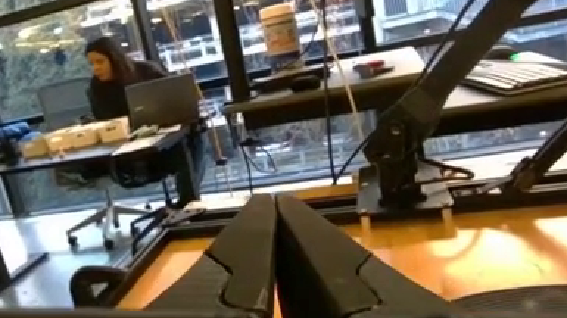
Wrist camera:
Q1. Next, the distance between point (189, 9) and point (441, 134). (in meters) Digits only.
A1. 2.70

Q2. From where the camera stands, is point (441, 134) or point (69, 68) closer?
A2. point (441, 134)

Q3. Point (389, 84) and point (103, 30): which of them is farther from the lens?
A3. point (103, 30)

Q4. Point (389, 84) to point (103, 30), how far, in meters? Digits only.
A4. 2.89

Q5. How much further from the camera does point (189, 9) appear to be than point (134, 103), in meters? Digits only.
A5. 0.96

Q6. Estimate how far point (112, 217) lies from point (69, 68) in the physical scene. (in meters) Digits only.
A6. 1.22

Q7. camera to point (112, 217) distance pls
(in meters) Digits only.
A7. 3.13

